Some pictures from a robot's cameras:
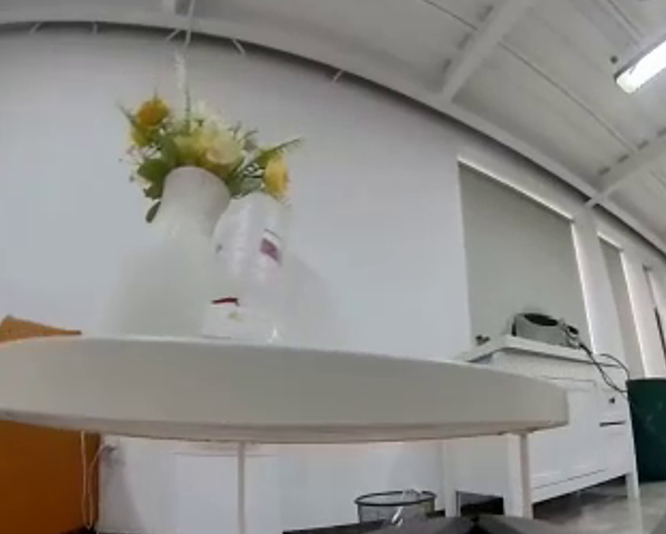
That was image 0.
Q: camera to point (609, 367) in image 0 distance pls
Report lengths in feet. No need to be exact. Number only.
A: 4
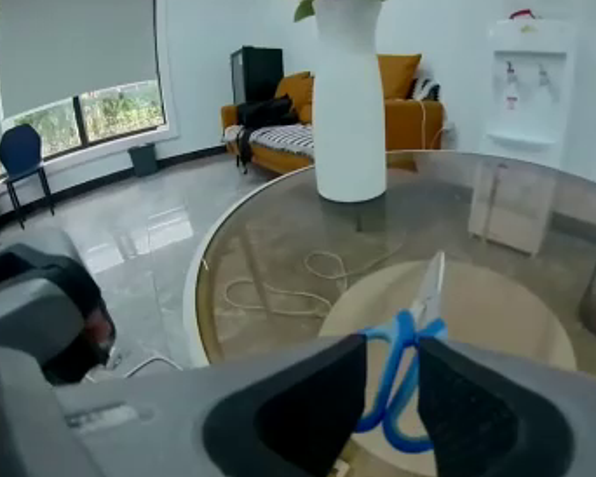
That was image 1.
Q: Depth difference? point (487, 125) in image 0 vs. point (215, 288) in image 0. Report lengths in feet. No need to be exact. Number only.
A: 4
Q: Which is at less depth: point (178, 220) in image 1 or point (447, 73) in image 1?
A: point (447, 73) in image 1
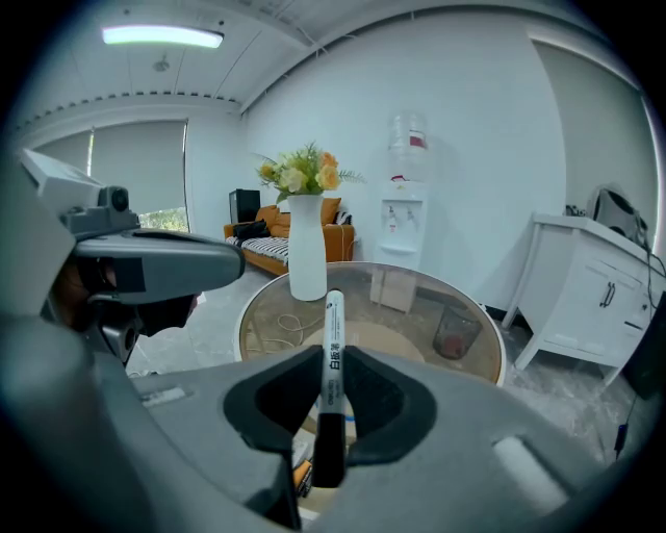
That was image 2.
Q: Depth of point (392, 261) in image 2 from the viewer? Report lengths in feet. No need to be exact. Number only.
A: 3
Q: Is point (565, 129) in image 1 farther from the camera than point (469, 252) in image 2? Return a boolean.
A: False
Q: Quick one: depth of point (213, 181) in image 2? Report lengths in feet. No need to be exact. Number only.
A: 7
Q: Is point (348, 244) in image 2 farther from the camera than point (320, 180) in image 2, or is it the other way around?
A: point (348, 244) in image 2
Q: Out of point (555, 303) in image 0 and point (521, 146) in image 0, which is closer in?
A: point (555, 303) in image 0
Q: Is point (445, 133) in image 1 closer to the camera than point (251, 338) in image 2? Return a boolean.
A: False
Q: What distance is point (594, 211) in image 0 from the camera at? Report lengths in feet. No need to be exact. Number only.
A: 9
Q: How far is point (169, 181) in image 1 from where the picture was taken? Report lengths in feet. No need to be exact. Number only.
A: 8
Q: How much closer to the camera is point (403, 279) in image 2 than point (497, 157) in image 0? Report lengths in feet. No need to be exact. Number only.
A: 7
